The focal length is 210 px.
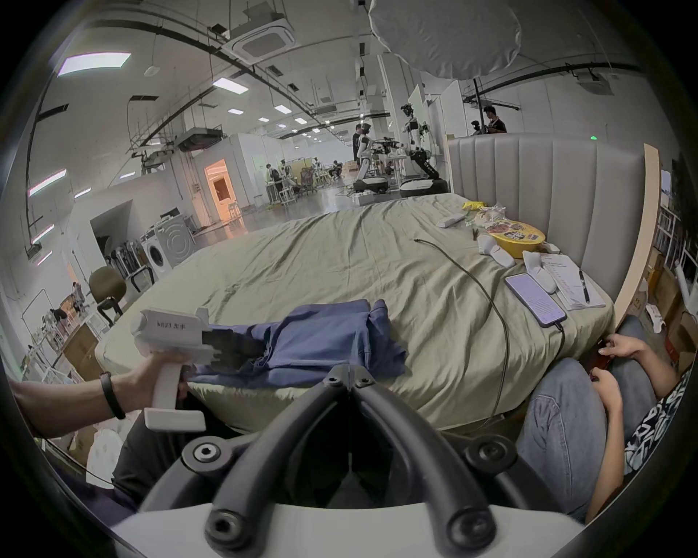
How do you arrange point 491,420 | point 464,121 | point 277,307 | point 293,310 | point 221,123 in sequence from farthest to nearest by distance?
1. point 221,123
2. point 464,121
3. point 277,307
4. point 293,310
5. point 491,420

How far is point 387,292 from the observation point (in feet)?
1.473

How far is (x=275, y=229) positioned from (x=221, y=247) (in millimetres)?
408

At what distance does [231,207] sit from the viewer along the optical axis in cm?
626.8

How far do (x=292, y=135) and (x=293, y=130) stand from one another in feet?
0.756

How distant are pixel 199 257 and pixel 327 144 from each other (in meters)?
6.854

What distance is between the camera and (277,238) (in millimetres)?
992

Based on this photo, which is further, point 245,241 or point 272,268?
point 245,241

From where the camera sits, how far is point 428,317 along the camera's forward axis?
359mm

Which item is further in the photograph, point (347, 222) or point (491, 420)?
point (347, 222)

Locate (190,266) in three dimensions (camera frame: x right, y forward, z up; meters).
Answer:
(-0.979, 1.026, 0.081)

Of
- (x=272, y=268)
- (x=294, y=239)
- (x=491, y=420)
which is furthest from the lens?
(x=294, y=239)

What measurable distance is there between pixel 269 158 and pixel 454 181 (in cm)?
735.6

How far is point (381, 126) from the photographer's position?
582.3 centimetres

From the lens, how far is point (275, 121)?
226.55 inches

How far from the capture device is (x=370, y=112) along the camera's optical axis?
5.666 m

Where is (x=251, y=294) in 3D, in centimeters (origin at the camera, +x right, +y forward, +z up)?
(-28.4, 55.9, -4.4)

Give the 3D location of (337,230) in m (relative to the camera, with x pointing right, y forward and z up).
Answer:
(-0.051, 0.879, 0.210)

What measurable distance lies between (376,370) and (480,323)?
0.204 metres

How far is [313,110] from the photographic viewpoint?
19.185ft

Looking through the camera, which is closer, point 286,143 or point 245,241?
point 245,241

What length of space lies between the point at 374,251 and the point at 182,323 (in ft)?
1.753

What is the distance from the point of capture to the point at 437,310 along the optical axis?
36.9cm
